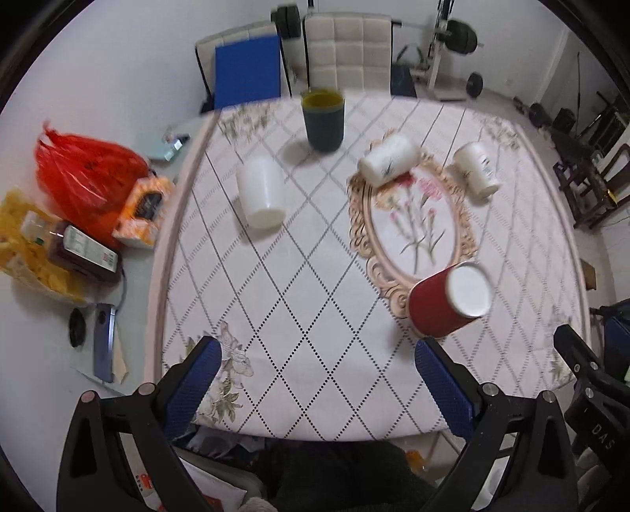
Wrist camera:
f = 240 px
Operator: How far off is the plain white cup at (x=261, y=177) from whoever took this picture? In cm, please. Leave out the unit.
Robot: 33.5
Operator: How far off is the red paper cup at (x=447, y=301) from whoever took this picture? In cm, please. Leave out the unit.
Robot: 21.9
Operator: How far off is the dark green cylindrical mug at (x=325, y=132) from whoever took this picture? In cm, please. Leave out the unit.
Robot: 37.1
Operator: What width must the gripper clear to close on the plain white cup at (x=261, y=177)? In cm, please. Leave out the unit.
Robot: 6.8
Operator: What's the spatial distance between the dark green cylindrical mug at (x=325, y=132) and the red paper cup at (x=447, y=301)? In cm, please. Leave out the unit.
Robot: 32.9
